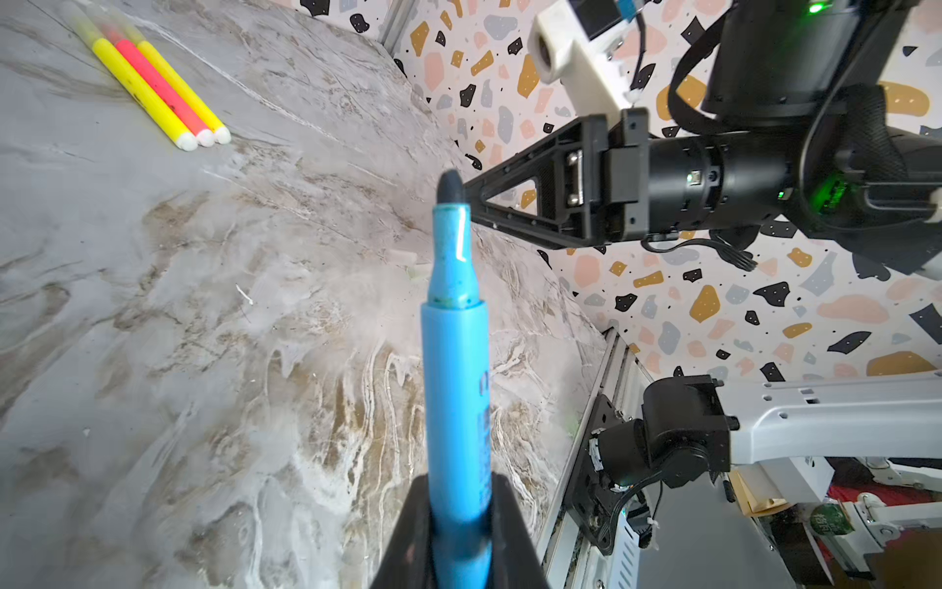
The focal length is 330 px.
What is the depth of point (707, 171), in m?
0.200
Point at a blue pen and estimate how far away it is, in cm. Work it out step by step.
Pixel: (456, 346)
Edge pixels: (425, 380), (488, 378)
Span in pixels = sqrt((488 - 425)**2 + (380 - 378)**2) = 63 px
Actual span ~ 1.2 cm
Distance = focal length * actual span / span in pixels = 330 * 1.2 / 63 = 6.3 cm
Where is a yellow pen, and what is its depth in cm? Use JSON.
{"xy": [168, 121], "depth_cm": 26.8}
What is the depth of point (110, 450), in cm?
17.0
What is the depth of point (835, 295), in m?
0.507
